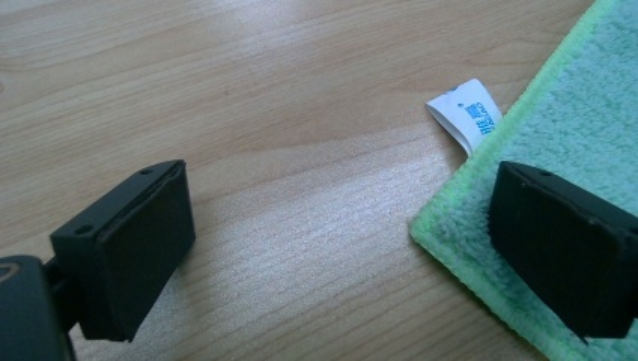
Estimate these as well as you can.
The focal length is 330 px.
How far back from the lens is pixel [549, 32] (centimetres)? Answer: About 13.5 cm.
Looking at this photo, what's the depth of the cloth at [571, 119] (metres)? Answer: About 0.102 m.
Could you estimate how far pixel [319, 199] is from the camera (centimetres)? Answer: About 10.4 cm.
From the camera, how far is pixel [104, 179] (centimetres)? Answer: About 10.6 cm.
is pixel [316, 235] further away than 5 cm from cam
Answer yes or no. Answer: Yes.
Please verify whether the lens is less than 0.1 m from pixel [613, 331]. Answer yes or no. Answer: Yes.
